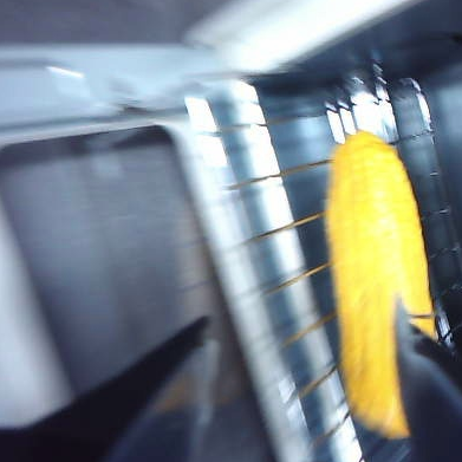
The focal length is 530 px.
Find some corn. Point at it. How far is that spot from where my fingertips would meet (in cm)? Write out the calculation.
Where the fingertips would meet: pixel (306, 330), depth ≈ 13.4 cm
Corn: pixel (377, 253), depth ≈ 23.1 cm
Ahead = object depth − fingertip depth = 23.1 − 13.4 = 9.7 cm
Right of the fingertips ≈ 3.1 cm
Down from the fingertips ≈ -1.5 cm
Total distance = √(ahead² + right² + down²) = √(9.7² + 3.1² + (-1.5)²) = 10.3 cm
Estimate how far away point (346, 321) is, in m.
0.241
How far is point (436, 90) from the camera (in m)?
0.370
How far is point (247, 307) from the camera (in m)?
0.298
